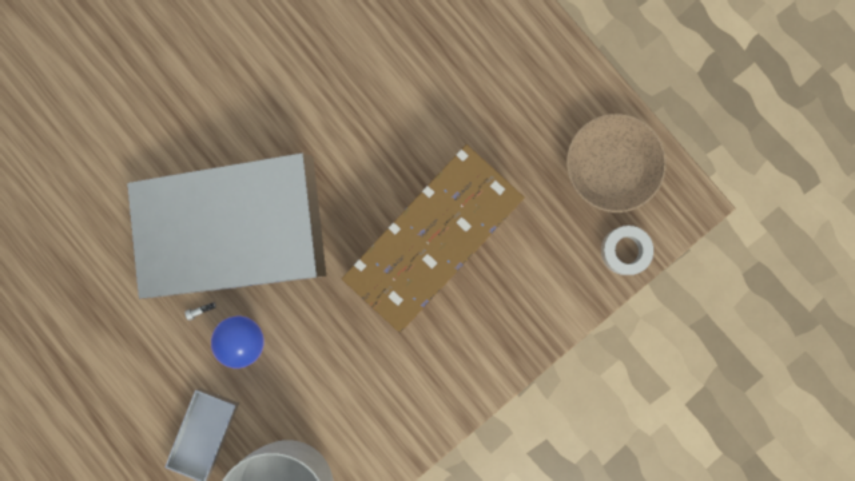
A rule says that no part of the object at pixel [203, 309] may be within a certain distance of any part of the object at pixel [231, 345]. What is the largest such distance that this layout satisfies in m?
0.024 m

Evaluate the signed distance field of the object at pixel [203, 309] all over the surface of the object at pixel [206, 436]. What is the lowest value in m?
0.077 m

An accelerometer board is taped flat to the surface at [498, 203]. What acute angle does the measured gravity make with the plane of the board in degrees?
90 degrees

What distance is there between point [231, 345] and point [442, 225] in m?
0.259 m

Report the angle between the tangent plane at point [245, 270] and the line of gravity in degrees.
75 degrees

